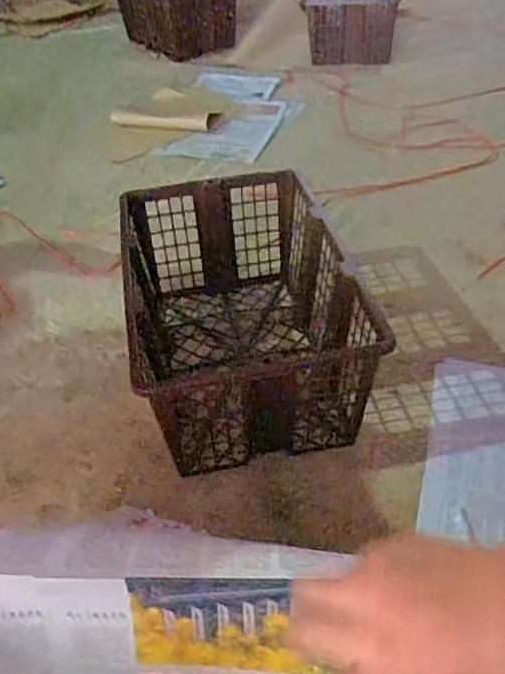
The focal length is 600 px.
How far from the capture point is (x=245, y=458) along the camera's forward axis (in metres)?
0.823

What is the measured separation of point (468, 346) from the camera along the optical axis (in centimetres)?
96.1

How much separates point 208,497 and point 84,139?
3.354 ft

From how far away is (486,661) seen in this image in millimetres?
328

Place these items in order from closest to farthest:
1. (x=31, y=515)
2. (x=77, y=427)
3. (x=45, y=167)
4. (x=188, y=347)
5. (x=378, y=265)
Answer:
(x=31, y=515) < (x=77, y=427) < (x=188, y=347) < (x=378, y=265) < (x=45, y=167)

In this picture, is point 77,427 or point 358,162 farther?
point 358,162

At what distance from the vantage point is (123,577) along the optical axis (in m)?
0.484

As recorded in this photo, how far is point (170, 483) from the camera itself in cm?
80.7

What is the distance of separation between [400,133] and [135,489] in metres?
1.076

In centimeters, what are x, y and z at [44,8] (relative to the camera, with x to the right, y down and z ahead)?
(-82.1, -129.7, 232.0)

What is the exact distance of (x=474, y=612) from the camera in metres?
0.334

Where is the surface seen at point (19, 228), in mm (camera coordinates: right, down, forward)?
(-492, -229, 1257)

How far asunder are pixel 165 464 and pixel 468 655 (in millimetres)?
551

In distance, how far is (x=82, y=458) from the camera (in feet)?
2.780

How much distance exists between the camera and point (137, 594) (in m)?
0.493

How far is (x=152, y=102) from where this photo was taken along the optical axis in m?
1.606

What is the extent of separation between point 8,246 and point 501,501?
1.012 metres

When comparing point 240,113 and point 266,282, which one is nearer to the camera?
point 266,282

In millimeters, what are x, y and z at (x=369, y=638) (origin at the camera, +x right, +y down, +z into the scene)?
(64, 164, 336)

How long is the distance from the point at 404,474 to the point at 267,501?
0.615ft

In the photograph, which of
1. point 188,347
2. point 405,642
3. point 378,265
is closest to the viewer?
point 405,642

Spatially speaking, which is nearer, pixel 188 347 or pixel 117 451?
pixel 117 451

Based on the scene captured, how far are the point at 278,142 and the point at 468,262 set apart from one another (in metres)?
0.623
